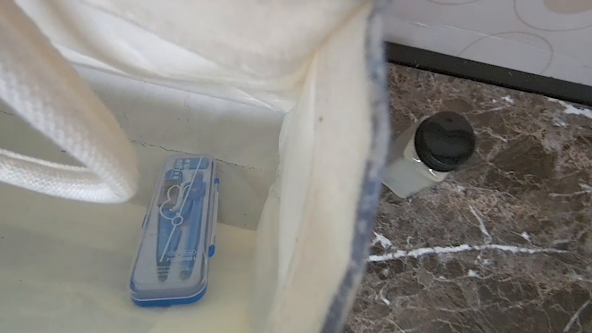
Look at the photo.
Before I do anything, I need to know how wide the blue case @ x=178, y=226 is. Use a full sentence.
The estimated width of the blue case @ x=178, y=226 is 5.5 centimetres.
